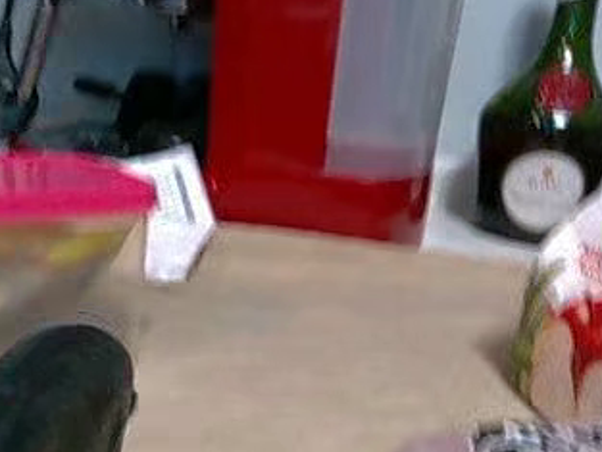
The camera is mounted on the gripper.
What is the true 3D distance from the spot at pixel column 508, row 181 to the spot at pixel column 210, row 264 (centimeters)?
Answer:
26 centimeters
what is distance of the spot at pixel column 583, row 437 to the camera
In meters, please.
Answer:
0.21 meters
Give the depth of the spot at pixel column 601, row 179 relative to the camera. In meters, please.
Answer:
0.56 meters
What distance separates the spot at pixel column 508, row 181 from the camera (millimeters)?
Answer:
563 millimeters
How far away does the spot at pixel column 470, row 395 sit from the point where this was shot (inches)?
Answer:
12 inches
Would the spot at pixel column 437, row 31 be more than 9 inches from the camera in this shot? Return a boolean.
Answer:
True
